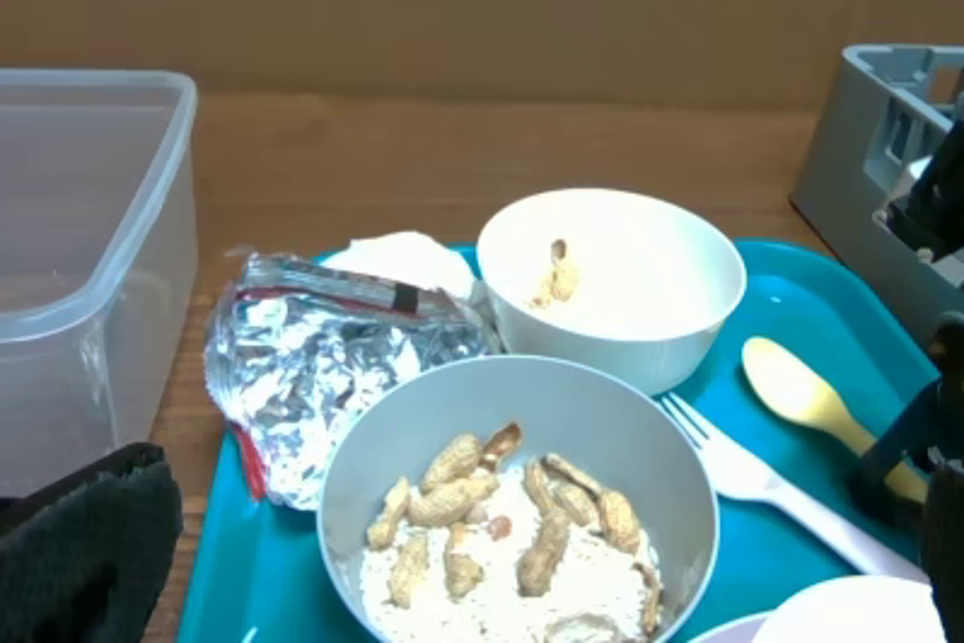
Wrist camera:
After mirroring the image top-to-bottom, on which side of the gripper, right or left, would the foil wrapper sit?
Answer: left
Which half of the photo, left or right, would you crop off to get rid of the part of the teal tray at 264,593?
Answer: left
Which side should I shove the foil wrapper from, left or right, so it slides out of the frame across the closer side edge?
Answer: right
Is there more horizontal room between the teal tray at 264,593 and the right edge of the photo than between it and the left edge?
Answer: yes
